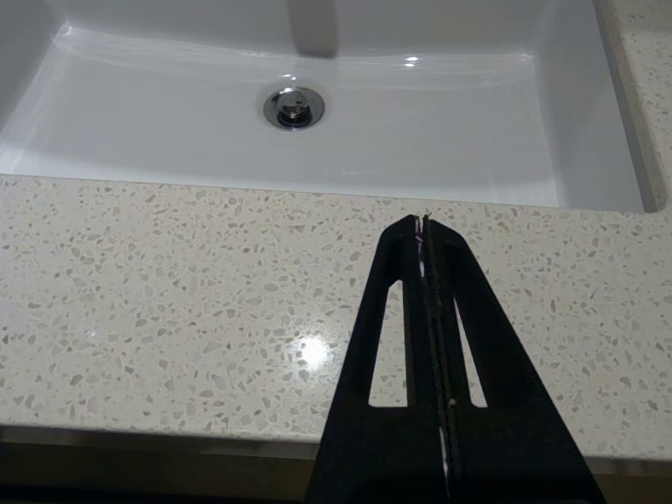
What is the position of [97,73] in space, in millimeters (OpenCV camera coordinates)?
(-215, -162, 516)

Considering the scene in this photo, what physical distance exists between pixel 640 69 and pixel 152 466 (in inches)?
13.28

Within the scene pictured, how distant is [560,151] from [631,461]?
0.876ft

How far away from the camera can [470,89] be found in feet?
1.593

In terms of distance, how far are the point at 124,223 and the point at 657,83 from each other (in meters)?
0.303

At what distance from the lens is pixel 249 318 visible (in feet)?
0.758

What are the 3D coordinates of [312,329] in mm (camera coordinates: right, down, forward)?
(-9, 32, 226)

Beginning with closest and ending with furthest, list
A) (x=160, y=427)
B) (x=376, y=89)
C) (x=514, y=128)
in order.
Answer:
(x=160, y=427)
(x=514, y=128)
(x=376, y=89)

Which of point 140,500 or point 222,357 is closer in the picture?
point 222,357

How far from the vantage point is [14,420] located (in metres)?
0.214

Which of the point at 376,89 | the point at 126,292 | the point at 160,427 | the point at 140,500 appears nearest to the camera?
the point at 160,427

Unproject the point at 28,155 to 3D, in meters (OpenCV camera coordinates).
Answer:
(-0.246, -0.078, 0.460)

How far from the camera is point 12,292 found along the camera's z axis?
246 mm

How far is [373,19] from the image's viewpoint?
492mm

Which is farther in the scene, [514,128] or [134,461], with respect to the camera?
[514,128]

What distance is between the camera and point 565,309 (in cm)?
22.8

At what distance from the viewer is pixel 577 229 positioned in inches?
9.88

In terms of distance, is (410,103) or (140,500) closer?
(140,500)

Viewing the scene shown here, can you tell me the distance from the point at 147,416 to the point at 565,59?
386 millimetres

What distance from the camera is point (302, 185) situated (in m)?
0.443

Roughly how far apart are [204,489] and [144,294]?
0.094 meters

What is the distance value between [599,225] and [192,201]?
195mm

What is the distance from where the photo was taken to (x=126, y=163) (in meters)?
0.459
